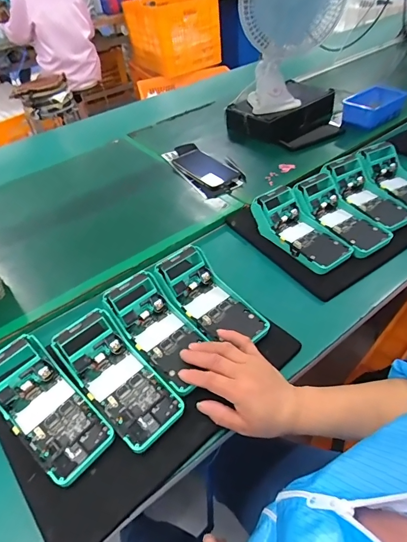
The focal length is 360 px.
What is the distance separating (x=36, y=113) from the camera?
202.4 cm

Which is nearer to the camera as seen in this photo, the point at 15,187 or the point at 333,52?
the point at 15,187

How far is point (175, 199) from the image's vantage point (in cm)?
76.0

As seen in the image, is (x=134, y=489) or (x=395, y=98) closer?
(x=134, y=489)

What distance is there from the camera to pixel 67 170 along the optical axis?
88.9 centimetres

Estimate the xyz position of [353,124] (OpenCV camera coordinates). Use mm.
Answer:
(351, -344, 843)

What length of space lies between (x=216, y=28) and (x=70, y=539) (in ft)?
8.237

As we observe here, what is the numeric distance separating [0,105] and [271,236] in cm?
238.3

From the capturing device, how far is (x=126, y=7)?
217.0cm

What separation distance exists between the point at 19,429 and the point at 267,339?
0.316 m

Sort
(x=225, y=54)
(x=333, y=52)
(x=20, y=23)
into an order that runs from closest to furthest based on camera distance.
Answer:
(x=333, y=52)
(x=20, y=23)
(x=225, y=54)

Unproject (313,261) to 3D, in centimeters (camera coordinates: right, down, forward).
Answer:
(16.9, -1.5, 55.2)

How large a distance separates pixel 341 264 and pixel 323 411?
0.240m

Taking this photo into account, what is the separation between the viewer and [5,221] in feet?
2.823

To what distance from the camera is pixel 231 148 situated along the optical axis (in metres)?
0.873

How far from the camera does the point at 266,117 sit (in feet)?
2.809

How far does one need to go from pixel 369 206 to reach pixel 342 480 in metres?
0.494

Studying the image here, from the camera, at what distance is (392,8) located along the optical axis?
1.518m

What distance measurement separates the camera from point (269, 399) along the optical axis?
39.3 centimetres

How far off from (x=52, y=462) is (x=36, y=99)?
7.055 feet

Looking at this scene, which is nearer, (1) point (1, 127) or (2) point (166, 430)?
(2) point (166, 430)

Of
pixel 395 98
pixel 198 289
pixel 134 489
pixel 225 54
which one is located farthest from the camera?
pixel 225 54

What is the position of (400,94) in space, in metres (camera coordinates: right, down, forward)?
(0.451, -0.405, 0.824)
